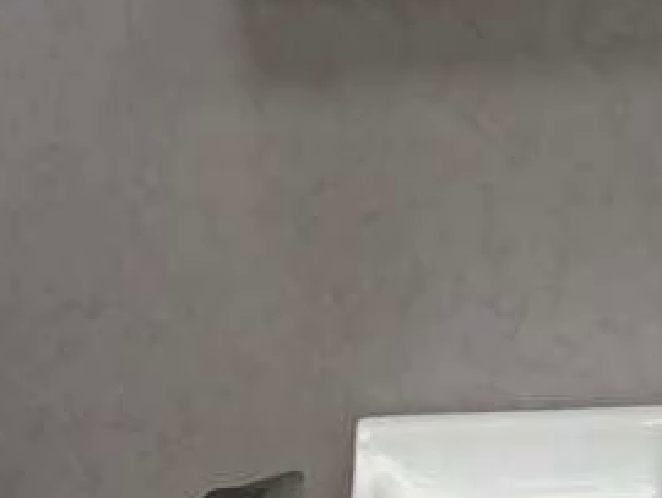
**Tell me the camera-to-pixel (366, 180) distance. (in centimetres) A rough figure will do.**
66 centimeters

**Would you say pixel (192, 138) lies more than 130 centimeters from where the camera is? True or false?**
false

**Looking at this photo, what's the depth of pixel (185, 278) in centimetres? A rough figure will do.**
69 centimeters

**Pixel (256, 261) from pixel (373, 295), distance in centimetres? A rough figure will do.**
8 centimeters

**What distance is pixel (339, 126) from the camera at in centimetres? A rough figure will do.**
65 centimeters

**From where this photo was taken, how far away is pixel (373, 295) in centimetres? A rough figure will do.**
68 centimeters

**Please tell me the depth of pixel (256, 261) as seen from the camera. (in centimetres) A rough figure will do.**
68 centimeters

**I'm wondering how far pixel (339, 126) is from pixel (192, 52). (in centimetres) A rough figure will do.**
11 centimeters

